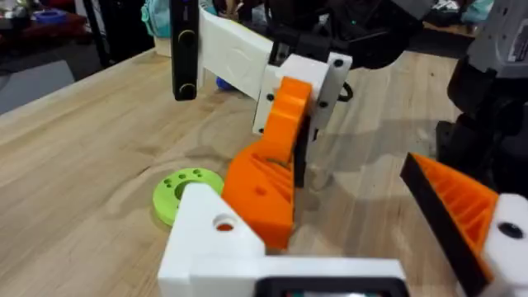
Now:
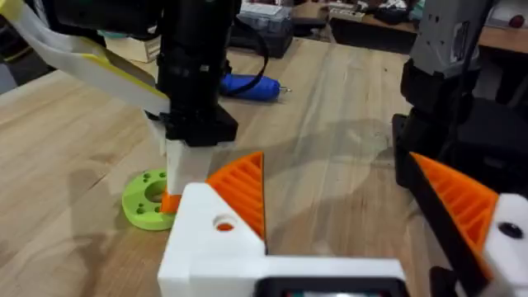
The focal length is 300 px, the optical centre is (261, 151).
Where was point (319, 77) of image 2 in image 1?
[360, 80]
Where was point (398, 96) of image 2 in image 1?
[444, 102]
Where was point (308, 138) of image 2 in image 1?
[346, 141]
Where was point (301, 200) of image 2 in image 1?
[335, 202]
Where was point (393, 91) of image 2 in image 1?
[439, 96]
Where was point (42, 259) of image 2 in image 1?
[92, 239]
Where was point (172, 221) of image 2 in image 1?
hidden
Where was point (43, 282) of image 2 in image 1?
[92, 259]
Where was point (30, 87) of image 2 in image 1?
[87, 82]
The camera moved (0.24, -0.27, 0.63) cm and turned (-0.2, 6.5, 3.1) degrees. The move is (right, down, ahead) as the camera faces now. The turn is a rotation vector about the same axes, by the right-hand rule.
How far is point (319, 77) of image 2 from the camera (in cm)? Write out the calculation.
Same point in image 1: (360, 80)
Lens distortion: small
Corrected for the turn = (360, 80) rotated by (0.2, -6.5, -3.1) degrees = (320, 77)
Shift in x = 320 - 319 = 1 px, too small to triangulate
Depth ≈ 70.4 cm
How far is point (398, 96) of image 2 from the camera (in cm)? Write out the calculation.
Same point in image 1: (444, 102)
Lens distortion: small
Corrected for the turn = (444, 102) rotated by (0.2, -6.5, -3.1) degrees = (398, 95)
Shift in y = 95 - 96 = -1 px, too small to triangulate
Depth ≈ 65.3 cm
